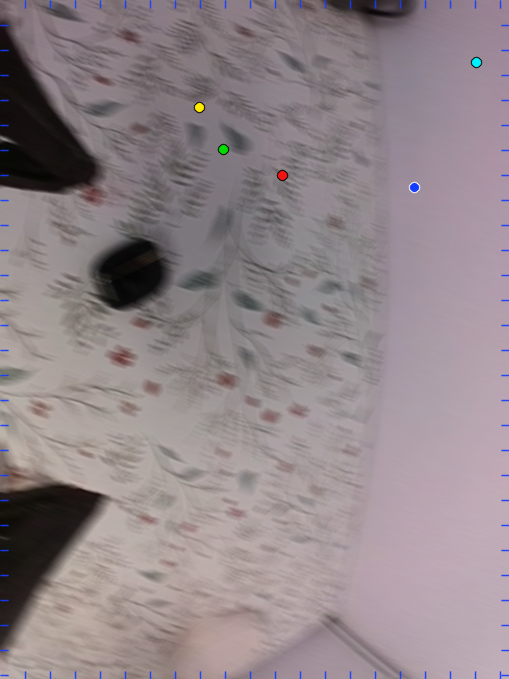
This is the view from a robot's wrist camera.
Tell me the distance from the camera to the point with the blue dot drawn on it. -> 37 cm
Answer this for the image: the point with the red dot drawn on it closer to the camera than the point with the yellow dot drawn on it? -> No
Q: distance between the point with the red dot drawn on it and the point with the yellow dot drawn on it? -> 10 cm
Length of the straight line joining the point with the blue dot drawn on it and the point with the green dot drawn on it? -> 23 cm
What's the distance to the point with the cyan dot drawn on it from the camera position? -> 26 cm
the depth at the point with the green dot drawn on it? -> 28 cm
